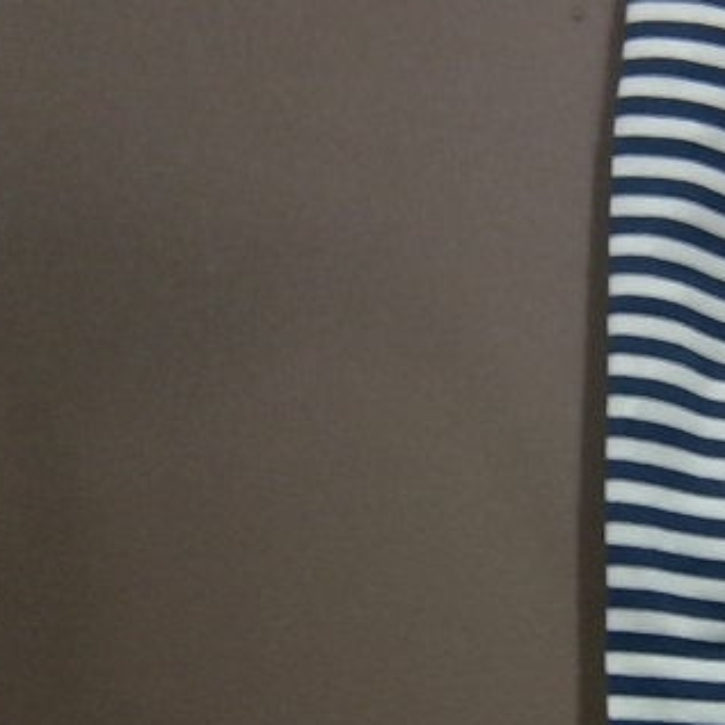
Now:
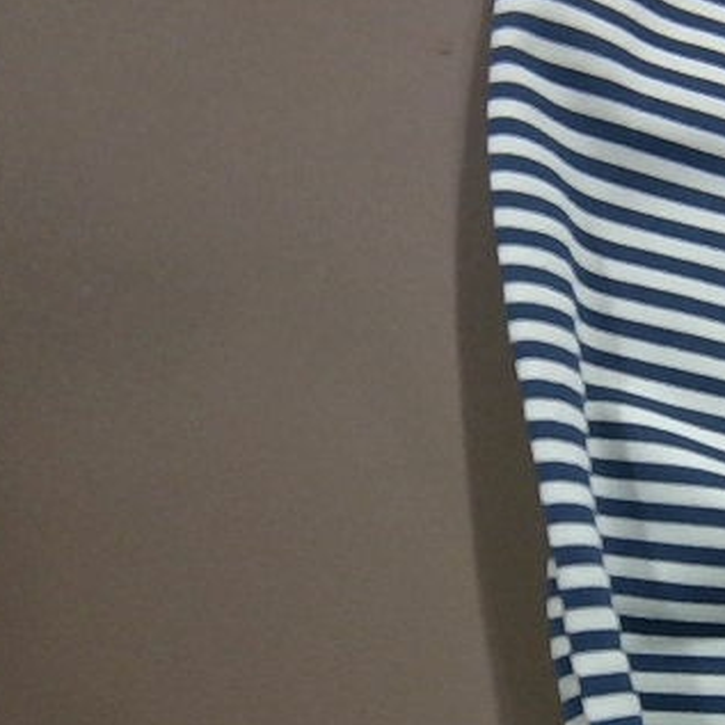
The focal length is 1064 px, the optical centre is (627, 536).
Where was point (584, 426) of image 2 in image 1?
[720, 404]
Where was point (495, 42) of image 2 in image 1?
[626, 6]
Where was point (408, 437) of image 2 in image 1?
[538, 418]
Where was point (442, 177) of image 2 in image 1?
[572, 143]
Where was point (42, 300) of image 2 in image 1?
[165, 276]
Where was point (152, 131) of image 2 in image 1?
[276, 101]
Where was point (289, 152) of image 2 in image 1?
[415, 121]
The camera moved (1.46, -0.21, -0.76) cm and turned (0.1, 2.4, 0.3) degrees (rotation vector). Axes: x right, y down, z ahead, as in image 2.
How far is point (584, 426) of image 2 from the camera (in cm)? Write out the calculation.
In image 1: (720, 404)
Lens distortion: small
Corrected for the turn = (720, 404) rotated by (-0.1, -2.4, -0.3) degrees = (675, 406)
Shift in x = 675 - 584 = 91 px
Pixels from centre = 675 - 627 = 48 px
Depth = (focal length × move right - pixels from centre × move ahead) / shift = (1064 × 1.46 - 48 × (-0.76)) / 91 = (1553.44 - (-36.48)) / 91 = 1589.92 / 91 = 17.5 cm
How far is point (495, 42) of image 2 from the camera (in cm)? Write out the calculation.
In image 1: (626, 6)
Lens distortion: small
Corrected for the turn = (626, 6) rotated by (-0.1, -2.4, -0.3) degrees = (579, 8)
Shift in x = 579 - 495 = 84 px
Pixels from centre = 579 - 627 = -48 px
Depth = (focal length × move right - pixels from centre × move ahead) / shift = (1064 × 1.46 - (-48) × (-0.76)) / 84 = (1553.44 - 36.48) / 84 = 1516.96 / 84 = 18.1 cm
